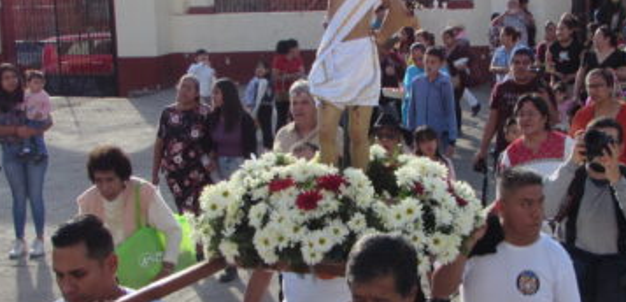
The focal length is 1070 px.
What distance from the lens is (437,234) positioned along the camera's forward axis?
12.8 feet

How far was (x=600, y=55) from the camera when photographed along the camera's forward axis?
10.3 metres

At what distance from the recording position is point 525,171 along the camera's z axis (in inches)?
165

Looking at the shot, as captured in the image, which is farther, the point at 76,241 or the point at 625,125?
the point at 625,125

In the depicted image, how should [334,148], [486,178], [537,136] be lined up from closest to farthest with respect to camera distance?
[334,148] < [537,136] < [486,178]

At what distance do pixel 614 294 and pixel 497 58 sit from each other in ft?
27.2

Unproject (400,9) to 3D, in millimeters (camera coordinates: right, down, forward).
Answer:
(393, -633, 4788)

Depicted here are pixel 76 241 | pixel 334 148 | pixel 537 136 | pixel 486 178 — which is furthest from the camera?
pixel 486 178

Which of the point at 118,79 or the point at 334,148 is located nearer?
the point at 334,148

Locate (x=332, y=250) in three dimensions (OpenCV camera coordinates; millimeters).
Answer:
(69, 348, 3803)

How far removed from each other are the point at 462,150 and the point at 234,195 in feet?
30.1

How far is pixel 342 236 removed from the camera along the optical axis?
3784 mm

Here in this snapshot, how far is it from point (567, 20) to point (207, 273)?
29.8 ft

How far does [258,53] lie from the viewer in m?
20.3

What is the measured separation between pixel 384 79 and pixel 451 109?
188 centimetres

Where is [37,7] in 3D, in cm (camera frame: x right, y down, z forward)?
(-629, -327, 2460)

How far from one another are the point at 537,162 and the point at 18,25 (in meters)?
20.0

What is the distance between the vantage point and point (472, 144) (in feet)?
43.7

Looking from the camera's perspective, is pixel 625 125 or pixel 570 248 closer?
pixel 570 248

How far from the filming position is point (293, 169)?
4.10 m

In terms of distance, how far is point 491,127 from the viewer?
27.8 ft

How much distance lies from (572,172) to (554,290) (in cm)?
96

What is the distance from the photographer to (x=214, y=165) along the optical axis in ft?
27.9
